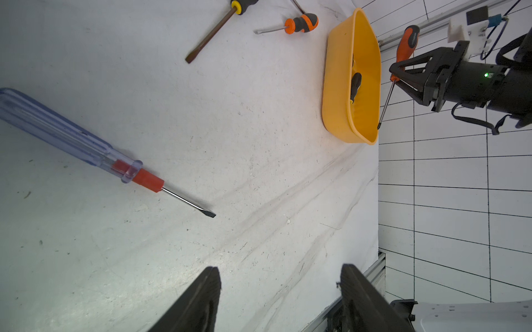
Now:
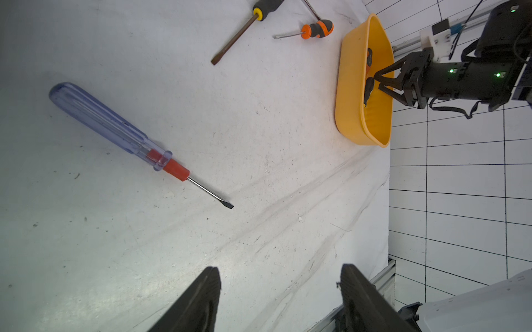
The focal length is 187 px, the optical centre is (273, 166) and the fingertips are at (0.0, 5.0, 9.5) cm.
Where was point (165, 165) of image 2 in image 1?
[134, 176]
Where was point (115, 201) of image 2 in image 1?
[78, 220]
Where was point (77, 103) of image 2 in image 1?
[20, 111]
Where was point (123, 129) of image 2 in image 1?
[82, 139]
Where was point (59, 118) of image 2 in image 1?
[0, 130]
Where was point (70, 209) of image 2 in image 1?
[21, 232]
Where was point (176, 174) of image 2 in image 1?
[148, 186]
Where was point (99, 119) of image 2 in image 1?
[50, 130]
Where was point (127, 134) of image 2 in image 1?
[86, 145]
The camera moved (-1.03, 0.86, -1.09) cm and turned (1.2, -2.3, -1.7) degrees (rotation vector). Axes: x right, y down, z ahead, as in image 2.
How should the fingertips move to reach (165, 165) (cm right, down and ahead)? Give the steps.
Same point in image 1: (134, 176)
Lens distortion: small
With the camera's turn undone = (134, 176) rotated by (-1.2, 2.3, 1.7) degrees = (145, 176)
Disparity in x = 145 − 165 = -20 px
Pixels from centre = 145 − 273 = -128 px
Depth = (focal length × move right − pixels from centre × move ahead) / disparity = (187 × (-1.03) − (-128) × (-1.09)) / (-20) = (-192.61 − 139.52) / (-20) = -332.13 / (-20) = 16.6 cm
Right of the camera = (x − centre x) × depth / focal length = (165 − 273) × 16.6 / 187 = -9.6 cm
Down from the camera = (y − centre y) × depth / focal length = (165 − 166) × 16.6 / 187 = -0.1 cm
Offset = (right, down, depth) − fingertips = (-9.6, -0.1, 16.6) − (0.0, 5.0, 9.5) = (-9.6, -5.1, 7.1) cm
Between the fingers? no
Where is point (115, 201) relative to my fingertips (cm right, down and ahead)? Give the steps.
Same point in image 1: (78, 220)
Lens distortion: small
With the camera's turn undone = (78, 220) rotated by (-1.2, 2.3, 1.7) degrees = (90, 217)
Disparity in x = 90 − 115 = -25 px
Pixels from centre = 90 − 273 = -183 px
Depth = (focal length × move right − pixels from centre × move ahead) / disparity = (187 × (-1.03) − (-183) × (-1.09)) / (-25) = (-192.61 − 199.47) / (-25) = -392.08 / (-25) = 15.7 cm
Right of the camera = (x − centre x) × depth / focal length = (115 − 273) × 15.7 / 187 = -13.3 cm
Down from the camera = (y − centre y) × depth / focal length = (201 − 166) × 15.7 / 187 = 2.9 cm
Offset = (right, down, depth) − fingertips = (-13.3, 2.9, 15.7) − (0.0, 5.0, 9.5) = (-13.3, -2.1, 6.2) cm
Between the fingers? no
